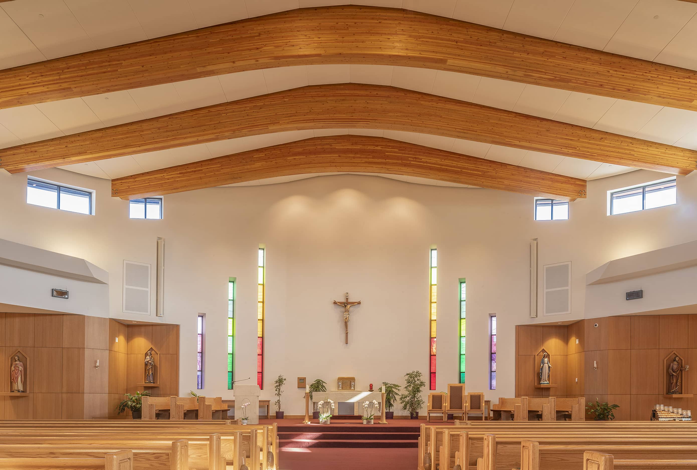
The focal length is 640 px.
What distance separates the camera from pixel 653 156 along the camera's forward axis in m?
10.7

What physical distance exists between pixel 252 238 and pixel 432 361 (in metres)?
5.00

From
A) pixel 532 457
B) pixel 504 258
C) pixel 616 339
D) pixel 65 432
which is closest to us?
pixel 532 457

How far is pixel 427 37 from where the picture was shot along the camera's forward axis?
8305mm

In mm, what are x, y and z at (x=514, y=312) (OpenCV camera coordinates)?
(3633, 1701, 14086)

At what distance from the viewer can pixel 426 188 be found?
15.2 metres

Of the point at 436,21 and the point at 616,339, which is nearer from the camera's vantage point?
the point at 436,21

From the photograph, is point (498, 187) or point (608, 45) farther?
point (498, 187)

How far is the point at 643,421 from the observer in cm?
904

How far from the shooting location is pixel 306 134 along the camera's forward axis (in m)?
13.3

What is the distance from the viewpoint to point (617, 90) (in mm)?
8344

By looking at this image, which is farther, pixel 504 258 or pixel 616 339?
pixel 504 258

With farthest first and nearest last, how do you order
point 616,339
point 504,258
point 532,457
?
point 504,258 > point 616,339 > point 532,457

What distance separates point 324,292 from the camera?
1498 centimetres

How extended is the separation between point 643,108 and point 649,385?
5211mm

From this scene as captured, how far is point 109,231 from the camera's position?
13.0m

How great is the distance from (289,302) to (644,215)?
7.72m

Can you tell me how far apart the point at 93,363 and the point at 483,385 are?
811 centimetres

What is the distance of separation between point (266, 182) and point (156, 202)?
8.32ft

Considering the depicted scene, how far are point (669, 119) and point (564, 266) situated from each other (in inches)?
162

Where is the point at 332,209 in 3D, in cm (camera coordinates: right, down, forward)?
(-37, -61, 1523)

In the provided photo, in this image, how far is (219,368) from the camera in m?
14.2

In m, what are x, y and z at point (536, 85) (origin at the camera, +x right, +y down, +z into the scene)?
(2.80, -2.22, 9.57)
